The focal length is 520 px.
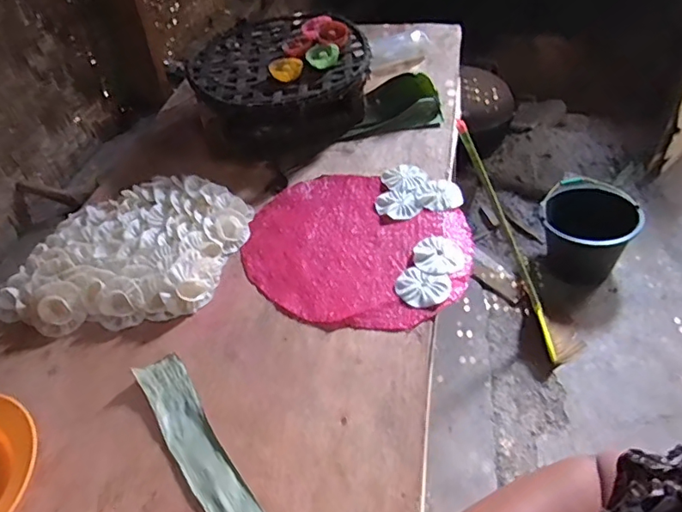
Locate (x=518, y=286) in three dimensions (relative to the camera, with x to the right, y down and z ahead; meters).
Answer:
(0.651, 0.112, 1.895)

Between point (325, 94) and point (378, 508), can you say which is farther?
point (325, 94)

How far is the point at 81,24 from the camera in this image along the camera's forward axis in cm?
114.4

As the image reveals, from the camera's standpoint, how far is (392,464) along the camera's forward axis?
0.568m

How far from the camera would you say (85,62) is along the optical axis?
1.173 m

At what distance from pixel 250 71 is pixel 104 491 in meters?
0.772

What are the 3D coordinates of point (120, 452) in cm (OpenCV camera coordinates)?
(-25.6, 22.8, 60.0)

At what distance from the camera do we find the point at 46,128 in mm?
1088

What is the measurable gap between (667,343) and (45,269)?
177.9 cm

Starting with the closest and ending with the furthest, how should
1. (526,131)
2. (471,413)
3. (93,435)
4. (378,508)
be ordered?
1. (378,508)
2. (93,435)
3. (471,413)
4. (526,131)

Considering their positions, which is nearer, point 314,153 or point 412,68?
point 314,153

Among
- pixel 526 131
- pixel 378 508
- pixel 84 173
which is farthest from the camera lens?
pixel 526 131

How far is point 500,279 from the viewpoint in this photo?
1957 mm

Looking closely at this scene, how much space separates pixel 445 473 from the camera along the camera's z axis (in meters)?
1.419

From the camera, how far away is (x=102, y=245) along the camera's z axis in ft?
2.666

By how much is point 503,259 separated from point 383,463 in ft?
5.230

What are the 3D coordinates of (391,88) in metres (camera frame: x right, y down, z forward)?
(0.104, -0.345, 1.068)

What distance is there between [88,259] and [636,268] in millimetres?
1880

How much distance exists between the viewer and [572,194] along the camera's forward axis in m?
1.839

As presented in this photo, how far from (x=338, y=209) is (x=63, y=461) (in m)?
0.532

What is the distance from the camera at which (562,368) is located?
1.669 meters

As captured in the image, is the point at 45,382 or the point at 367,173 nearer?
the point at 45,382

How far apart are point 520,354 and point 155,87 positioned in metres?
1.371
